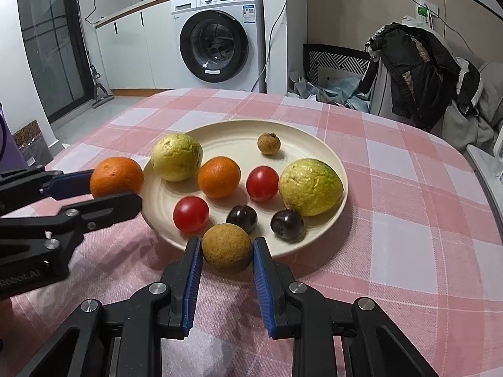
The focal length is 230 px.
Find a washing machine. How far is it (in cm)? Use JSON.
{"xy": [218, 21], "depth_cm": 107.0}
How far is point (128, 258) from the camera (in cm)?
18.0
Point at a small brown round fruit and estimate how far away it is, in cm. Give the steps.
Pixel: (268, 142)
Edges: (257, 144), (280, 144)
Span in pixels = 280 - 257 = 23 px
Actual span ≈ 2.6 cm
Distance = focal length * actual span / span in pixels = 230 * 2.6 / 23 = 26.0 cm
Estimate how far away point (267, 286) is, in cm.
8.1
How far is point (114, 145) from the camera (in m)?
0.33
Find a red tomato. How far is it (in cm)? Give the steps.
Pixel: (191, 211)
Edges: (173, 214), (209, 214)
Span in pixels = 209 - 173 = 36 px
Actual span ≈ 2.9 cm
Distance = focal length * actual span / span in pixels = 230 * 2.9 / 36 = 18.5 cm
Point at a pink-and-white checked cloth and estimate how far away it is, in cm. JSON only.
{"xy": [415, 241], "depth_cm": 15.8}
